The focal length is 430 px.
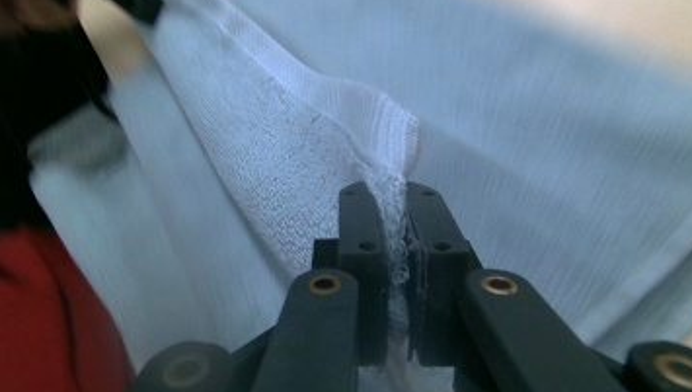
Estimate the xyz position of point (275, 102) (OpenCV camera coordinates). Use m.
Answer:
(-0.035, -0.047, 0.210)

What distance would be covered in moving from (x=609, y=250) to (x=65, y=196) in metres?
0.306

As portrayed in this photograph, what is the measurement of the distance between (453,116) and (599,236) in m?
0.090

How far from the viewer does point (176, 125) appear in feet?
0.865

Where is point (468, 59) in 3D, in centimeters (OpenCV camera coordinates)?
(6.9, -7.7, 23.6)

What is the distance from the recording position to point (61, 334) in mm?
222

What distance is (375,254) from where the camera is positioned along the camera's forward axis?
78 mm

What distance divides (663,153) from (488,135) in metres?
0.072

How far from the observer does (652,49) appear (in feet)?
0.680

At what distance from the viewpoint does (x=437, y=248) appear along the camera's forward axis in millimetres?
81

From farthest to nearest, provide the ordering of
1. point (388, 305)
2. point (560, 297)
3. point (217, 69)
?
point (217, 69) → point (560, 297) → point (388, 305)

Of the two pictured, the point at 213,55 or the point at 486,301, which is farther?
the point at 213,55

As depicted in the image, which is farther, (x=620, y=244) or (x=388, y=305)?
(x=620, y=244)

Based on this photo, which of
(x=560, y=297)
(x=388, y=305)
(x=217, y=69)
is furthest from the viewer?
(x=217, y=69)

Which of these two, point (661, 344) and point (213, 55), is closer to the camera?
point (661, 344)

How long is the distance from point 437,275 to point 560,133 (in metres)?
0.149

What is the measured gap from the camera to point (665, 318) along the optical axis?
0.471 feet

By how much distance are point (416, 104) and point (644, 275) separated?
0.431 feet

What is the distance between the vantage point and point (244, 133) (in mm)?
210

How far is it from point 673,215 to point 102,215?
0.962ft

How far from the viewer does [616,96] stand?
7.62 inches

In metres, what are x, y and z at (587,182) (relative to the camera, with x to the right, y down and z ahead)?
(0.103, -0.006, 0.179)

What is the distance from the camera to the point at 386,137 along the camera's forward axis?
0.449ft
